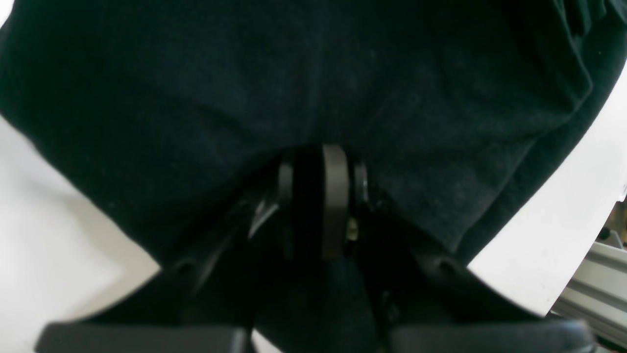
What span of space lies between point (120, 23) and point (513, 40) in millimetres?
193

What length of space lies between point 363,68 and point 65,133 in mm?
121

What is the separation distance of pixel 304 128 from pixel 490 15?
12.4cm

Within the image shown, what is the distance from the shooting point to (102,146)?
9.8cm

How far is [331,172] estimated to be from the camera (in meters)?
0.090

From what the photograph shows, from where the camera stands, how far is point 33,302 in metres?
0.092

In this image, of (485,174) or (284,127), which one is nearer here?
(284,127)

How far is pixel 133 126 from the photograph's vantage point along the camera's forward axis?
100mm

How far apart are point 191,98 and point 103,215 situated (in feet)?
0.180

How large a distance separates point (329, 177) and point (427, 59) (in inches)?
3.72

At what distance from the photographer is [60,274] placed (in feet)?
0.308

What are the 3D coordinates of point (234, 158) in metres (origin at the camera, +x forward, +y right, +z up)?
(0.105, -0.033, 0.008)

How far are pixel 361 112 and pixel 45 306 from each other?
143 mm

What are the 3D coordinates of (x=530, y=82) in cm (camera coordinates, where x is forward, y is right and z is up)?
(15.6, 12.6, 5.8)

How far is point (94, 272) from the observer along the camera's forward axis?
0.097 metres

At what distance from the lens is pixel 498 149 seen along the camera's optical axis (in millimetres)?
153

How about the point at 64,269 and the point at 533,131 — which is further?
the point at 533,131

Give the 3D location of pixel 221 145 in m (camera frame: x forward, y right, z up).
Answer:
(0.103, -0.038, 0.013)

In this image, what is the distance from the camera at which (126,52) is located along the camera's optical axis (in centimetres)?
9.5

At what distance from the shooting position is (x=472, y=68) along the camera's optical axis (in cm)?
14.6

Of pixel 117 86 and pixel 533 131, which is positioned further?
pixel 533 131
